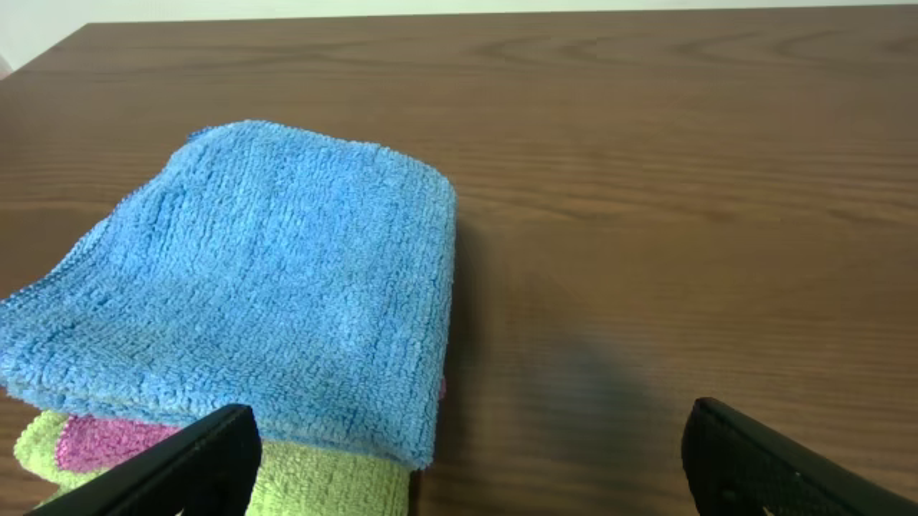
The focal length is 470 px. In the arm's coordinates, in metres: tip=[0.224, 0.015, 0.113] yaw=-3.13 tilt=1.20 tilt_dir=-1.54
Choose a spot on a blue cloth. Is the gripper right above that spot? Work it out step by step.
Blue cloth: at (250, 293)
Going straight down, the gripper lands: below the image
Gap right in the image: about -0.076 m
Gap up in the image: about 0.062 m
Image right, in the arm's axes = (cos(yaw), sin(yaw)) = (cos(-3.13), sin(-3.13)) = (-1.000, -0.012)
Image up, in the arm's axes = (-sin(yaw), cos(yaw)) = (0.012, -1.000)
Move = gap right * image right + gap up * image up = -0.076 * (-1.000, -0.012) + 0.062 * (0.012, -1.000) = (0.077, -0.061) m
Goal = tip + move = (0.224, 0.015) + (0.077, -0.061) = (0.301, -0.046) m
Distance to move = sqrt(0.077^2 + (-0.061)^2) = 0.098 m
Lined up (within 0.02 m)? 0.098 >= 0.02, so no
